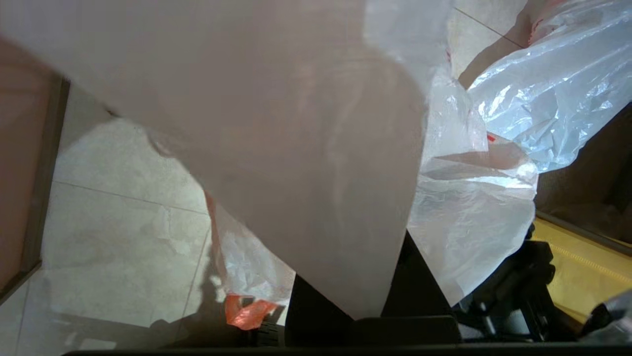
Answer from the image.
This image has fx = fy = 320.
the point at (526, 64) range from camera: 0.64 m
camera range to the point at (73, 302): 0.67 m
Euclidean distance the point at (526, 64) to the point at (99, 232): 0.92 m
camera-to-point at (572, 244) distance: 0.69 m
the point at (86, 138) camera distance: 0.60 m
the point at (212, 313) depth value: 0.76 m
